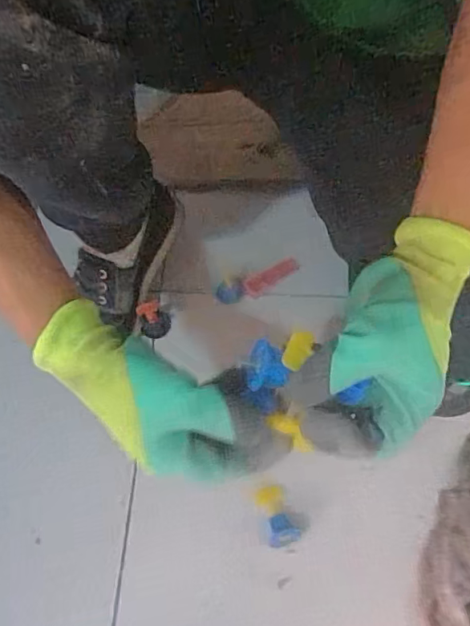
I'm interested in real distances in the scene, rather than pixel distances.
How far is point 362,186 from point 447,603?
1.177 ft

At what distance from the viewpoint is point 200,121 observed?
595 millimetres

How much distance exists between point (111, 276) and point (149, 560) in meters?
0.279

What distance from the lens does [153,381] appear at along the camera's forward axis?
301 millimetres

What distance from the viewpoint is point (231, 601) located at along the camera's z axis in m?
0.440

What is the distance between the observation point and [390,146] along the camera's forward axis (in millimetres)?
414

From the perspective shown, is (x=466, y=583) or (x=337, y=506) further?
(x=337, y=506)

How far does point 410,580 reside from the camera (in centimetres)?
44.0

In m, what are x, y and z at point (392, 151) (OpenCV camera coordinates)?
(0.131, -0.134, 0.415)

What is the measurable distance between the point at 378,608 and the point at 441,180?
367 millimetres

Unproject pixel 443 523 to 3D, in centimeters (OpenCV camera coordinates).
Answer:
(19.3, 19.6, 45.3)

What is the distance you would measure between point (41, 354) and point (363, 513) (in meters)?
0.338

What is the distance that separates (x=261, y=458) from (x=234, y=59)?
1.037ft

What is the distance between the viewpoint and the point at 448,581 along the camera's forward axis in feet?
1.340

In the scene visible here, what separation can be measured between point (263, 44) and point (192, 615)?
0.492 meters

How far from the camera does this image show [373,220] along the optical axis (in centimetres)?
44.5

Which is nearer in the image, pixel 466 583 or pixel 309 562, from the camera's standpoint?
pixel 466 583

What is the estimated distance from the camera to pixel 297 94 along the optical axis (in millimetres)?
425

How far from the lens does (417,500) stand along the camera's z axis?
471 millimetres

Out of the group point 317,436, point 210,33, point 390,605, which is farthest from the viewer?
point 390,605

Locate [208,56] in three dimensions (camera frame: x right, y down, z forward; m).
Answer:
(-0.021, -0.207, 0.405)

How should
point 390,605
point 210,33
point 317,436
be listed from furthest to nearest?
point 390,605 > point 210,33 > point 317,436

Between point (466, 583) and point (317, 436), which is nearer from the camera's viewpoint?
point (317, 436)
